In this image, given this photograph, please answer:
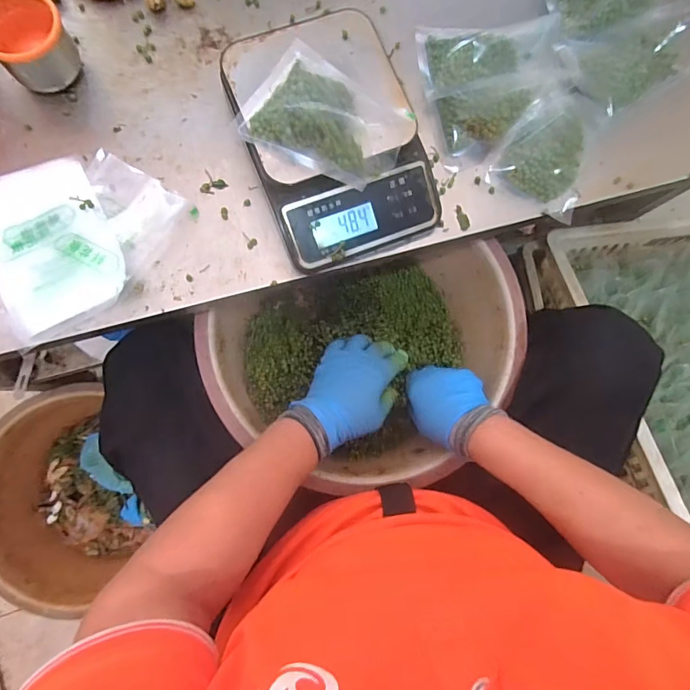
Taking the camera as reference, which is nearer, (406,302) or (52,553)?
(406,302)

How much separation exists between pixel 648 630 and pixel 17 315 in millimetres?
501

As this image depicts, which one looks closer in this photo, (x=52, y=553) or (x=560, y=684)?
(x=560, y=684)

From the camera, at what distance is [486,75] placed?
1.466ft

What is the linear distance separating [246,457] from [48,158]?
345 millimetres

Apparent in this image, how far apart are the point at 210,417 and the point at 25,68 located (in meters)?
0.369

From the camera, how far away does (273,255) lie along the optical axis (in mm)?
423

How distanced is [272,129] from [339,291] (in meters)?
0.277

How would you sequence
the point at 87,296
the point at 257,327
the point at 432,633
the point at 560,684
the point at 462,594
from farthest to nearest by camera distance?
the point at 257,327 > the point at 87,296 > the point at 462,594 > the point at 432,633 > the point at 560,684

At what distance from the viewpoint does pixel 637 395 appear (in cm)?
45.1

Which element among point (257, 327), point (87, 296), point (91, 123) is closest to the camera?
point (87, 296)

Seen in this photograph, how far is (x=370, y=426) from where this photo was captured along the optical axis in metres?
0.462

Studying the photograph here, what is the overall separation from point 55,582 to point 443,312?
79.1 cm

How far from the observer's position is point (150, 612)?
0.954ft

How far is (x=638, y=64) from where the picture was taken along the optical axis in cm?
45.0

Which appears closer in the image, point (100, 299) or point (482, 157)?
point (100, 299)

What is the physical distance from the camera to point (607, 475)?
0.376 meters

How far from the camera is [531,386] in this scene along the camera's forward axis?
0.471 m

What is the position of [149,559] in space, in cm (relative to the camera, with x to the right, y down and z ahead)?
(-13.9, 15.2, 31.3)

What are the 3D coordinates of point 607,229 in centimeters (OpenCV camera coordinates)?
(39.5, -17.3, 66.4)

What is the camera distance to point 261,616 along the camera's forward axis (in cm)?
25.4

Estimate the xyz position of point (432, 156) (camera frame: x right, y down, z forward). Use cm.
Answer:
(8.9, -19.2, 44.9)

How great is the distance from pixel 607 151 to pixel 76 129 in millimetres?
537
